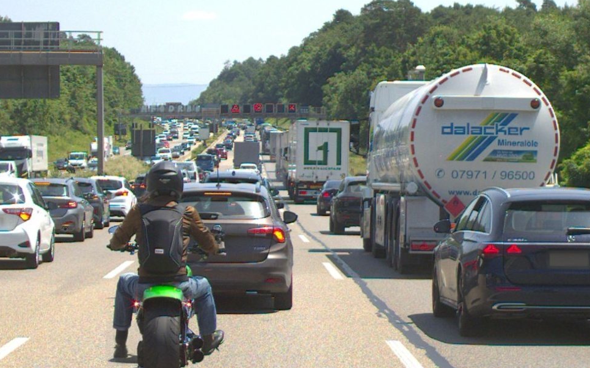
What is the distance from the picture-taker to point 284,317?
76.3 ft

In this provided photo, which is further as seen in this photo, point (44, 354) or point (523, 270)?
point (523, 270)

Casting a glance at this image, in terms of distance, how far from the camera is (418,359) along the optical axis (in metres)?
17.9

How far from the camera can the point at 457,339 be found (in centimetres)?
2033

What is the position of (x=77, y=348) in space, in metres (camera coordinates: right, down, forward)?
(-1.95, 1.46, 18.71)

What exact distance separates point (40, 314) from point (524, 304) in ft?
20.1

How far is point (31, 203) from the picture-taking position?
33.6 metres

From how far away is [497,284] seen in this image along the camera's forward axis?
64.1 feet

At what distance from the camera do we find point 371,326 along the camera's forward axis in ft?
71.4

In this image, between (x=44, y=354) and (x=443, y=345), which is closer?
(x=44, y=354)

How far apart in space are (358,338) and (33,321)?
3889mm

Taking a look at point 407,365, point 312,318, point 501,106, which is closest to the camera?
point 407,365

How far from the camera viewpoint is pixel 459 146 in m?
32.7

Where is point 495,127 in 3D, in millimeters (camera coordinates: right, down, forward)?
(3120, -870, 32575)

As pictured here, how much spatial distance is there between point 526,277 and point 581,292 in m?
0.52

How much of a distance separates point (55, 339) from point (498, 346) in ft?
13.5

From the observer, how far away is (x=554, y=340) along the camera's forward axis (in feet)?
66.4

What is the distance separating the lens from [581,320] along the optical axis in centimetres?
1955

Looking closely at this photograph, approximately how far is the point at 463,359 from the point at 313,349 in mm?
1656

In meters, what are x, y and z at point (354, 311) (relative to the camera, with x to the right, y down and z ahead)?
(0.69, 1.47, 24.25)

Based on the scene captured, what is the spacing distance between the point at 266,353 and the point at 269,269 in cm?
516

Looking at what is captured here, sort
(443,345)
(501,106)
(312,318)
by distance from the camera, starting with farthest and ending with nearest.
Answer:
1. (501,106)
2. (312,318)
3. (443,345)

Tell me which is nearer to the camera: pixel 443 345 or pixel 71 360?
pixel 71 360
